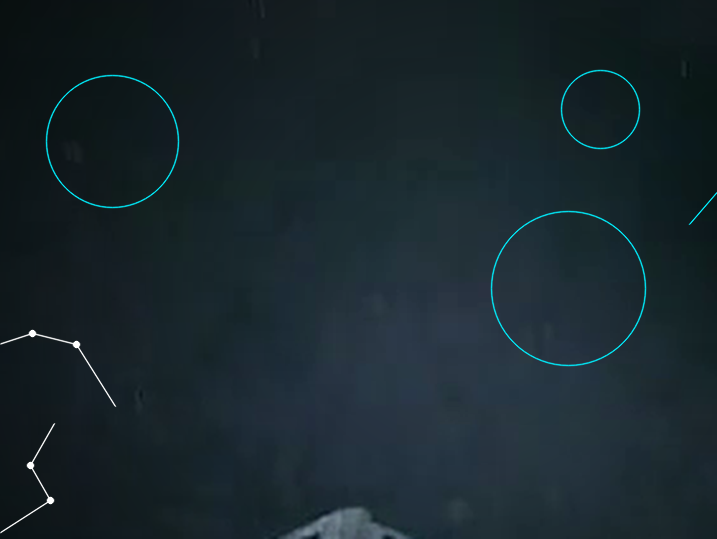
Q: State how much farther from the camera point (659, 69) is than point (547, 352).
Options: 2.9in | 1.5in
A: 2.9in
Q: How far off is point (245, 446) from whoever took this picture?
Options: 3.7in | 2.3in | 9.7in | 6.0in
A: 9.7in
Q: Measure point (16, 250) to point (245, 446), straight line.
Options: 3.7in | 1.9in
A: 3.7in
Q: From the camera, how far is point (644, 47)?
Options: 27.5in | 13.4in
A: 13.4in
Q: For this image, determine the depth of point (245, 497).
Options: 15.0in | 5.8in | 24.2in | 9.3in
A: 9.3in
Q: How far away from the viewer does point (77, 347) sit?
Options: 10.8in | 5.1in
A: 10.8in
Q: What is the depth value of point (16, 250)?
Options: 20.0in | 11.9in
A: 11.9in
